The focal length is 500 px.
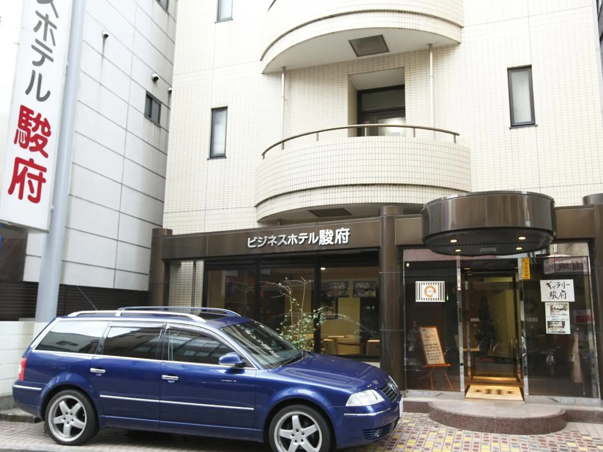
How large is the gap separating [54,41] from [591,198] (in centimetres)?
1015

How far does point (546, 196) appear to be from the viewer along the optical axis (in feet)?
25.3

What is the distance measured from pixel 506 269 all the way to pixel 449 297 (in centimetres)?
138

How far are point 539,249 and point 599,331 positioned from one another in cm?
167

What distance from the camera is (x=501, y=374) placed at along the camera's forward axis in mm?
10721

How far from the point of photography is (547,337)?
337 inches

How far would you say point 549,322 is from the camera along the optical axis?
8587mm

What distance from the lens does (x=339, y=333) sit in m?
10.9

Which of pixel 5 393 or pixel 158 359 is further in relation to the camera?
pixel 5 393

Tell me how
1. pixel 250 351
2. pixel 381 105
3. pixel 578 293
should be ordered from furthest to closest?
pixel 381 105
pixel 578 293
pixel 250 351

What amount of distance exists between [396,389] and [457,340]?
2749mm

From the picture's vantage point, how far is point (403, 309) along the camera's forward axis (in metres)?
9.34

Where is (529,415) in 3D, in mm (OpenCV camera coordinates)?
(3448, 2872, 7318)

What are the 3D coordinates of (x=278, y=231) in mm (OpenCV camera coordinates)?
(-483, 129, 10747)

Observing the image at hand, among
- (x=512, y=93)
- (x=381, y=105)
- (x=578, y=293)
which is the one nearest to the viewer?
(x=578, y=293)

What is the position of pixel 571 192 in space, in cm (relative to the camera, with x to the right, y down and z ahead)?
(536, -66, 964)

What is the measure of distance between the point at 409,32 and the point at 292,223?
495 cm

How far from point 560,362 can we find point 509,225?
2.96 meters

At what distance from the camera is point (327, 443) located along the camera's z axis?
5847 millimetres

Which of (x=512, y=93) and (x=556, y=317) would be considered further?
(x=512, y=93)

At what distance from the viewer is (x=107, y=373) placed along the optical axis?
690 cm

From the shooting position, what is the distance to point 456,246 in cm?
865
